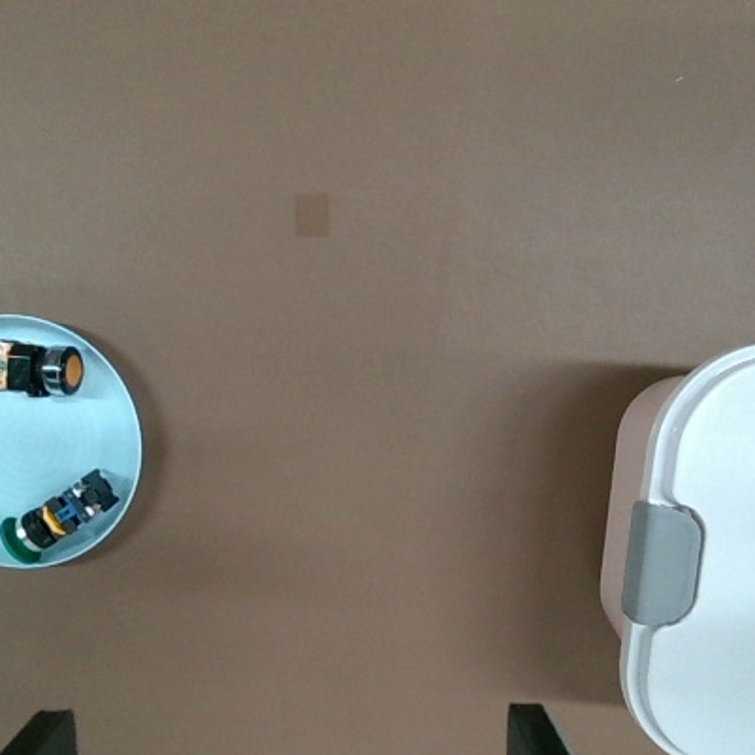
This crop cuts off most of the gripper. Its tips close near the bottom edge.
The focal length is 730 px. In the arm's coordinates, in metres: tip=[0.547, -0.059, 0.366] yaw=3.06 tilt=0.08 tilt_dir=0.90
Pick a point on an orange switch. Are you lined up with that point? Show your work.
Orange switch: pixel (29, 368)
Going straight down, the gripper lands at: (351, 451)
Error right in the picture ≈ -0.220 m
Error up in the picture ≈ 0.067 m
Picture right, in the arm's axes = (cos(yaw), sin(yaw)) = (cos(3.06), sin(3.06)) = (-0.997, 0.082)
Picture up, in the arm's axes = (-sin(yaw), cos(yaw)) = (-0.082, -0.997)
Move = error right · picture right + error up · picture up = -0.220 · (-0.997, 0.082) + 0.067 · (-0.082, -0.997) = (0.214, -0.085) m
Target = tip + move = (0.547, -0.059) + (0.214, -0.085) = (0.761, -0.144) m
Length of the move = √(0.214² + (-0.085)²) = 0.230 m
Lined up (within 0.02 m)? 0.230 ≥ 0.02, so no
